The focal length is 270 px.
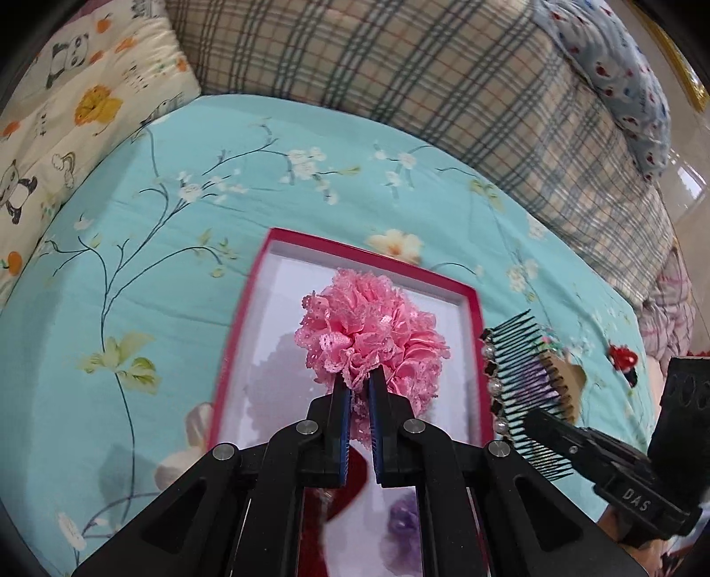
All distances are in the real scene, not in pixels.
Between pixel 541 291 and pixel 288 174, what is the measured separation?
36.2 cm

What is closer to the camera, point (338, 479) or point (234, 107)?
point (338, 479)

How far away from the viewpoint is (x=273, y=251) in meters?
0.24

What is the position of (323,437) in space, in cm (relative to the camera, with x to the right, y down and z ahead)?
(-1.0, 4.2, 7.7)

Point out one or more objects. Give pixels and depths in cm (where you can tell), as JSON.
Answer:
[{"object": "red clip", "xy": [624, 360]}, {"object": "red-rimmed white box", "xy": [240, 320], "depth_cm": 18.8}, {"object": "turquoise floral bedsheet", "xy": [155, 266], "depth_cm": 18.8}, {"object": "pink lace scrunchie", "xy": [373, 329]}]

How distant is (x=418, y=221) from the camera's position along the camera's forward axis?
33.3 cm

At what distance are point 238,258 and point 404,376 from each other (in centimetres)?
17.5

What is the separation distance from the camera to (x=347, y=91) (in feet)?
1.01

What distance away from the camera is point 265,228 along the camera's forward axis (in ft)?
0.80

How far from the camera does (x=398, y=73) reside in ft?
0.88

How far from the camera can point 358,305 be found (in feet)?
0.39

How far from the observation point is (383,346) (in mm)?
115

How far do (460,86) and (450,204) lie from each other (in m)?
0.17

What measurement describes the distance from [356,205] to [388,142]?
14.1cm

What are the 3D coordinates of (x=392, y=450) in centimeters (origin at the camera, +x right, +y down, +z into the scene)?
(1.0, 4.4, 7.2)

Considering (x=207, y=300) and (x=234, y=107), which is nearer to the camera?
(x=207, y=300)

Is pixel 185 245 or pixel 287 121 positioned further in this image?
pixel 287 121

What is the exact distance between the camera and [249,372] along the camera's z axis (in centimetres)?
17.8
